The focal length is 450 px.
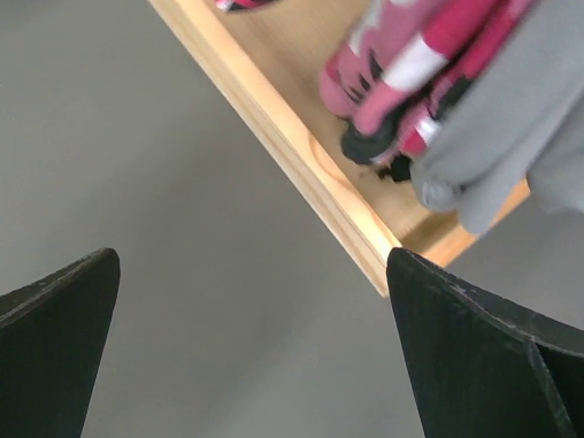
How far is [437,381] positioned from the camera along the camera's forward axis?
114 millimetres

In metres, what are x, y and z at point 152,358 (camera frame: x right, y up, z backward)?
(-0.097, -0.097, -0.311)

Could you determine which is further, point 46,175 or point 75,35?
point 75,35

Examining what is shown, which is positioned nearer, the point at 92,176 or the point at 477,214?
the point at 477,214

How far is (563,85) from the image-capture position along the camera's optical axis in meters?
0.148

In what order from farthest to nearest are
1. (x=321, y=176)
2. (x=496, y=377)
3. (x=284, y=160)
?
(x=284, y=160), (x=321, y=176), (x=496, y=377)

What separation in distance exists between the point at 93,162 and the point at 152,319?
4.94 inches

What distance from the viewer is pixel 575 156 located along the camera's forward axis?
16.5cm

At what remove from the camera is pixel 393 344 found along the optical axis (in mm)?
344

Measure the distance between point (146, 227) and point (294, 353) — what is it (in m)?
0.142

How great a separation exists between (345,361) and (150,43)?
0.295 meters

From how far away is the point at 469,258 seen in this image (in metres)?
0.369

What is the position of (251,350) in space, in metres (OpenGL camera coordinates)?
(-0.029, -0.093, -0.324)

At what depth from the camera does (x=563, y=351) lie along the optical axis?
7.5 cm

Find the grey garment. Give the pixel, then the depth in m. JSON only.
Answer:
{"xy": [552, 117], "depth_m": 0.159}

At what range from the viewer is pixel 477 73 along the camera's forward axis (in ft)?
0.514

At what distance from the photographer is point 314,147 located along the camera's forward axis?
31.1 cm

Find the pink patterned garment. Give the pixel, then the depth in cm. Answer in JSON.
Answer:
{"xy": [435, 24], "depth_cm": 15.5}

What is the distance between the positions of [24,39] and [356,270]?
0.322 metres
